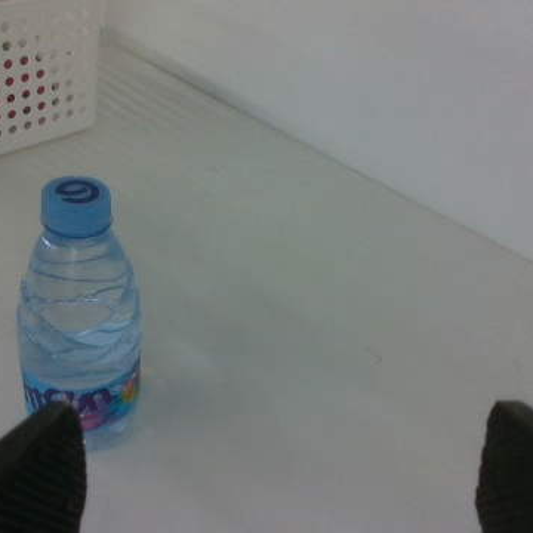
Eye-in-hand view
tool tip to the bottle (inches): 9
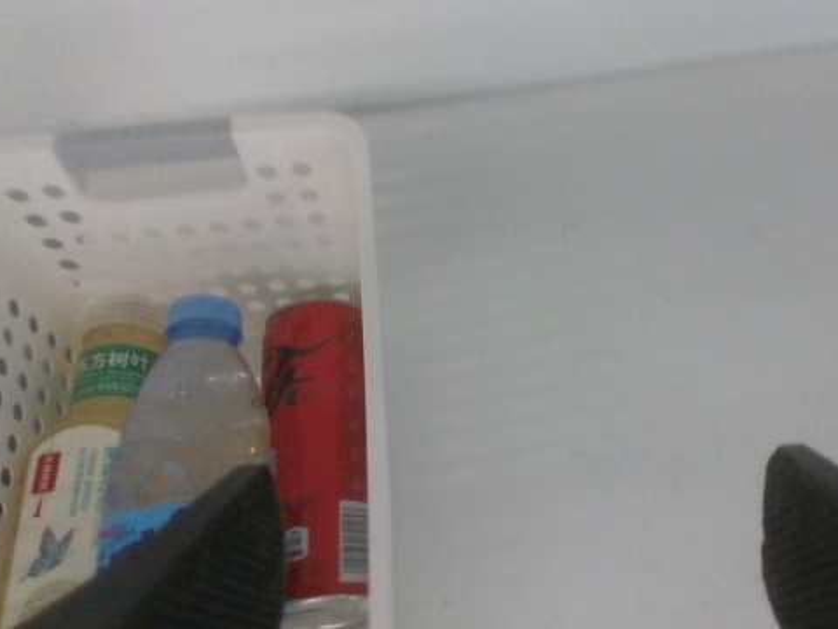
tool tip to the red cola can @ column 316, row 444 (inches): 9
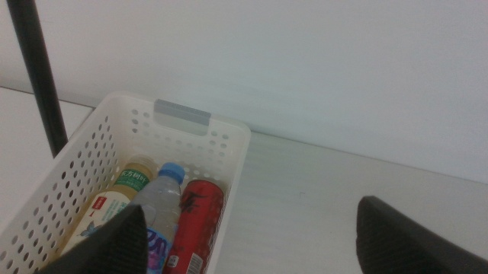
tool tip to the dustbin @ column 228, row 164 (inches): 14
